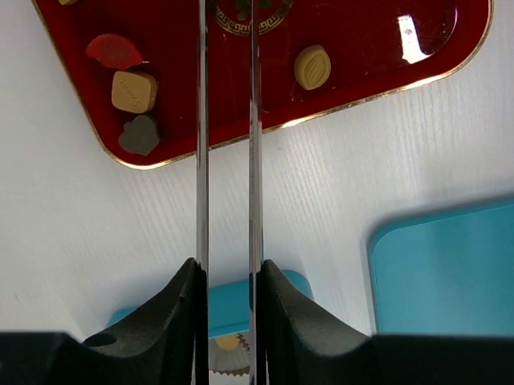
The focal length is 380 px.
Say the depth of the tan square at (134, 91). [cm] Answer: Approx. 23.6 cm
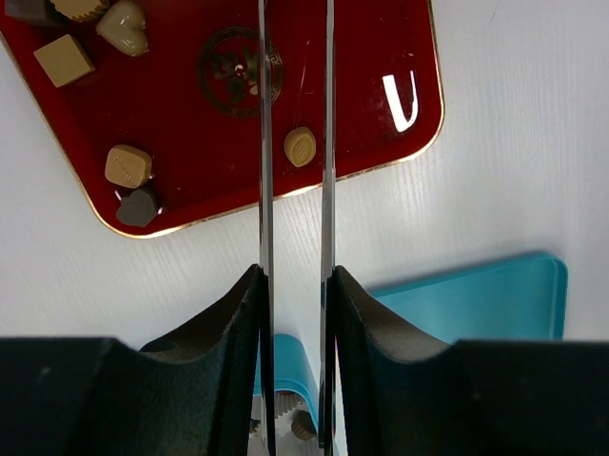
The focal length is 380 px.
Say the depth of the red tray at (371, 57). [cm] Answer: Approx. 24.2 cm
